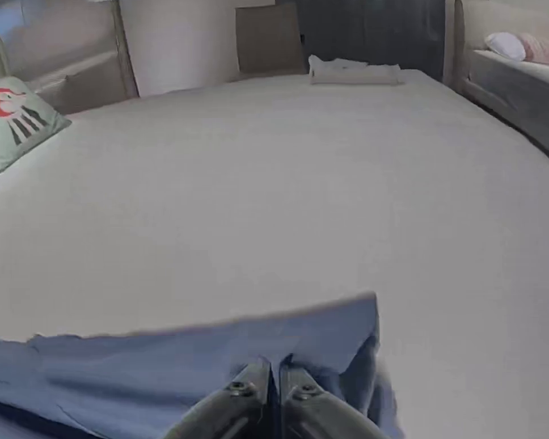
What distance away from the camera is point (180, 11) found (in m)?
2.289

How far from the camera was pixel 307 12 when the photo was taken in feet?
7.585

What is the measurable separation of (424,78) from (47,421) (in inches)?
50.14

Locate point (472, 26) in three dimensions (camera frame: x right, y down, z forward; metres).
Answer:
(1.608, -1.603, 2.012)

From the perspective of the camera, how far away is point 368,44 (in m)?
2.435

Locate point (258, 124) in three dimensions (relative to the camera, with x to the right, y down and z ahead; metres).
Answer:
(-0.037, -0.213, 0.705)

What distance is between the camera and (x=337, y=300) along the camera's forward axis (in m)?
0.277

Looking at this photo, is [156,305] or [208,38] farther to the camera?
[208,38]

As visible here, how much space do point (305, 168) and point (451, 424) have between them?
0.402m

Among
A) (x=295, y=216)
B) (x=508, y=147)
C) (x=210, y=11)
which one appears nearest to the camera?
(x=295, y=216)

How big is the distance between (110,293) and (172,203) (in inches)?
7.01

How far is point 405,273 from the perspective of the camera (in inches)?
11.49

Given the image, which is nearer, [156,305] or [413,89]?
[156,305]

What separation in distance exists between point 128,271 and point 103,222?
0.146 meters

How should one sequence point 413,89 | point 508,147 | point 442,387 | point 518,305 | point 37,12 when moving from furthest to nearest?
point 37,12 → point 413,89 → point 508,147 → point 518,305 → point 442,387

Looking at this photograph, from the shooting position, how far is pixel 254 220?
39.4 cm

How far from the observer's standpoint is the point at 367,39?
7.928 feet

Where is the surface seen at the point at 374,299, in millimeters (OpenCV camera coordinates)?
(88, 71, 272)

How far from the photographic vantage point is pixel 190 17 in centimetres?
232.2

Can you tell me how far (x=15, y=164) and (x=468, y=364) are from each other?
4.084 feet

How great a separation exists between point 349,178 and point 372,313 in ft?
0.811

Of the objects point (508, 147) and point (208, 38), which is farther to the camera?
point (208, 38)

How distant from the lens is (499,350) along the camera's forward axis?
205mm
